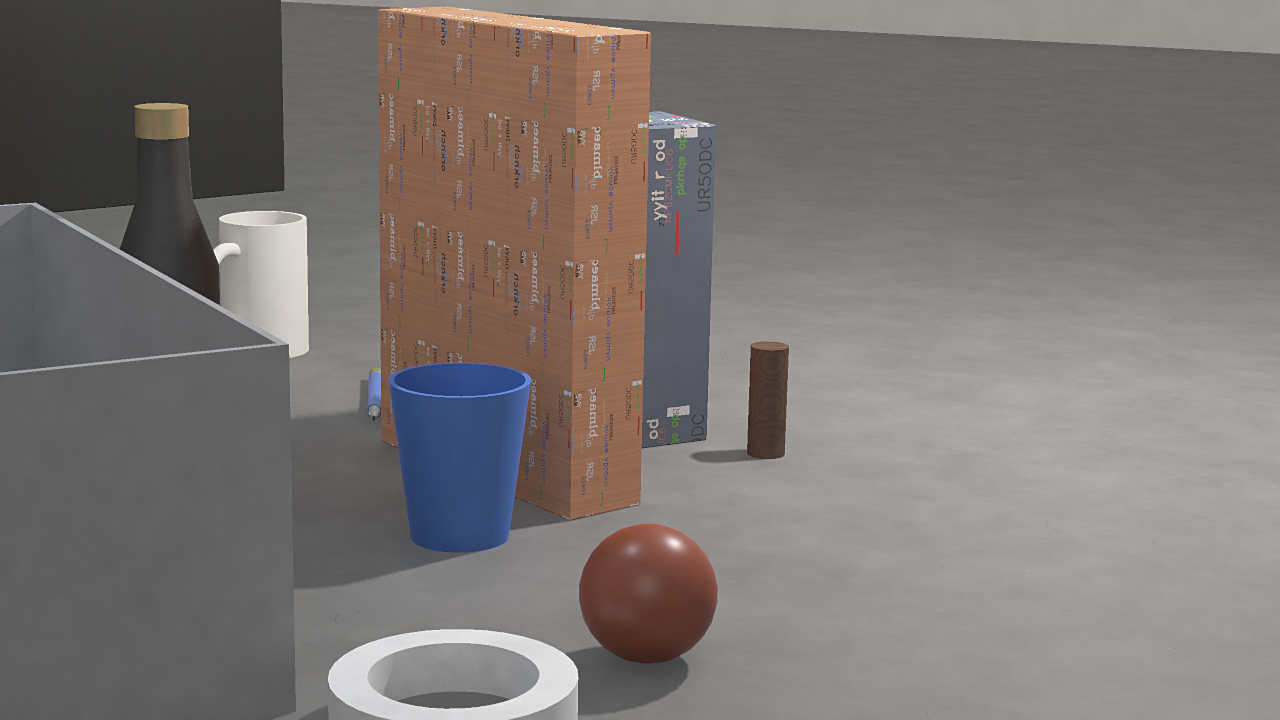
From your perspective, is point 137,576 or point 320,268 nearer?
point 137,576

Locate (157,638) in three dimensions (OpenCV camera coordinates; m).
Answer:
(-0.207, 0.120, 0.899)

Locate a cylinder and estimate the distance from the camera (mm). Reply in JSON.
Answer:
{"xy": [767, 400], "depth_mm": 1339}

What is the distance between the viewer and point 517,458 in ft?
3.818

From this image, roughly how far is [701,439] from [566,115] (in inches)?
11.84

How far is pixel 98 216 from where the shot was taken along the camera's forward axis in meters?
2.154

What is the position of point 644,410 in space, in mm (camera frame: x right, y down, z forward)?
(3, 33, 1359)

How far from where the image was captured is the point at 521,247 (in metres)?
1.216

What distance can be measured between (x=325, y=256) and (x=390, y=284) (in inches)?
25.85

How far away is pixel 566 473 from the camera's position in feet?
3.977

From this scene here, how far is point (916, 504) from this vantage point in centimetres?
126.1

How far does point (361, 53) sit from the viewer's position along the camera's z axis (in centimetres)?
386.5

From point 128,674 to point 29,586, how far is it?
0.061 m

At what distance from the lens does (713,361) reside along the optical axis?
5.255 feet

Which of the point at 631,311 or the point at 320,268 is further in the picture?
the point at 320,268

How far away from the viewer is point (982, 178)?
253.6 cm

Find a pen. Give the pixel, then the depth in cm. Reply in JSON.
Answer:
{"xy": [374, 393], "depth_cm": 144.8}

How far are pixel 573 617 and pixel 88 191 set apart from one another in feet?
2.612

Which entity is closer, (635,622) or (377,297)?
(635,622)
